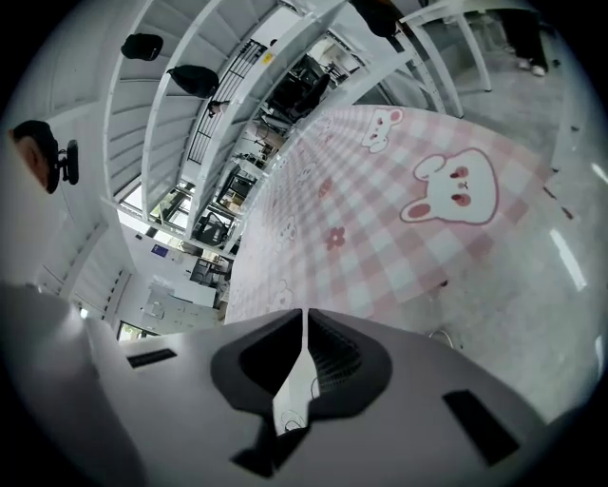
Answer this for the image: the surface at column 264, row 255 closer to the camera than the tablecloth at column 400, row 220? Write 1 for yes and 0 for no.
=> 0
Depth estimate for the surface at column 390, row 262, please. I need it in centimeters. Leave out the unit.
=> 11.0
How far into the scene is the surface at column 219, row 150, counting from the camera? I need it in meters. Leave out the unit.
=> 0.687
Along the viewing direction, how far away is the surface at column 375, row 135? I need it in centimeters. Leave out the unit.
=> 18.1
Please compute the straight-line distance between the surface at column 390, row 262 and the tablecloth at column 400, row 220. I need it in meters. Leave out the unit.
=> 0.040
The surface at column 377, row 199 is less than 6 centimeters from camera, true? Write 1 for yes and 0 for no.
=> 0
